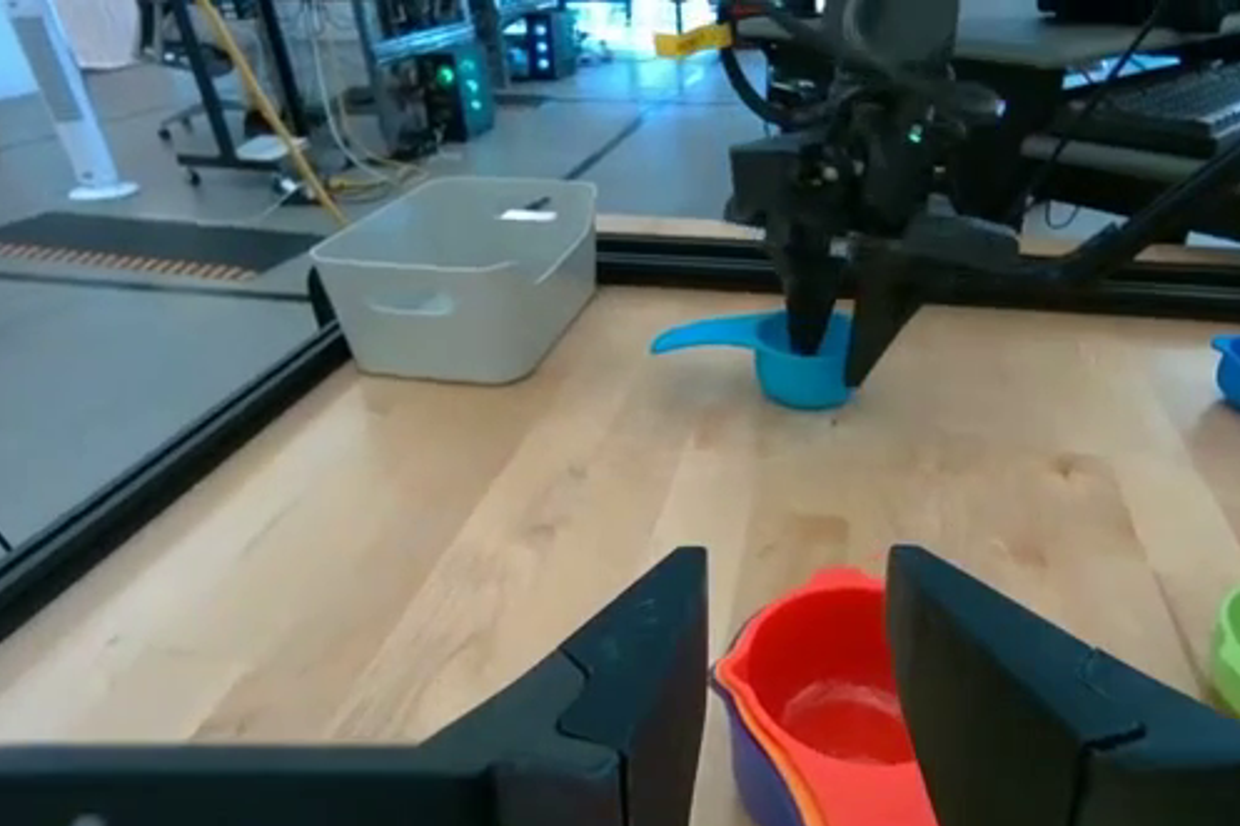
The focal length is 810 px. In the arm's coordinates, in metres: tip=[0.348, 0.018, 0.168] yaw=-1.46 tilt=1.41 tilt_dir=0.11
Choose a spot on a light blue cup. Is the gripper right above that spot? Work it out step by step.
Light blue cup: at (777, 358)
Going straight down, the gripper lands: below the picture
Error right in the picture ≈ 0.020 m
Error up in the picture ≈ 0.362 m
Picture right, in the arm's axes = (cos(yaw), sin(yaw)) = (cos(-1.46), sin(-1.46)) = (0.111, -0.994)
Picture up, in the arm's axes = (-sin(yaw), cos(yaw)) = (0.994, 0.111)
Move = error right · picture right + error up · picture up = 0.020 · (0.111, -0.994) + 0.362 · (0.994, 0.111) = (0.362, 0.020) m
Goal = tip + move = (0.348, 0.018) + (0.362, 0.020) = (0.710, 0.038) m
Length of the move = √(0.362² + 0.020²) = 0.363 m
Lined up (within 0.02 m)? 0.363 ≥ 0.02, so no
